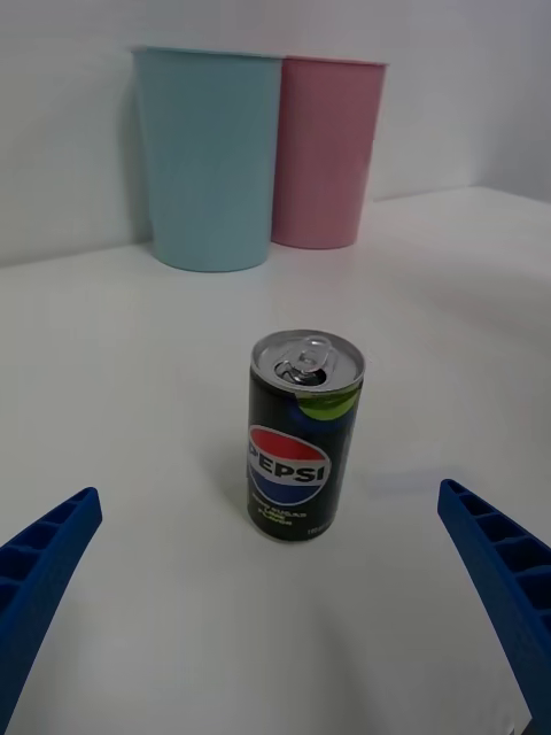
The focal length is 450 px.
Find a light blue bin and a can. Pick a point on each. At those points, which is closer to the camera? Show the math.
Light blue bin: pixel (211, 141), depth ≈ 46.5 cm
Can: pixel (303, 404), depth ≈ 19.1 cm
Compare the depths: 19.1 < 46.5
Closer to the camera: can
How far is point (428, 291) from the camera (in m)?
0.532
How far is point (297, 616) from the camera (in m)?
0.210
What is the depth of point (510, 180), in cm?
109.4
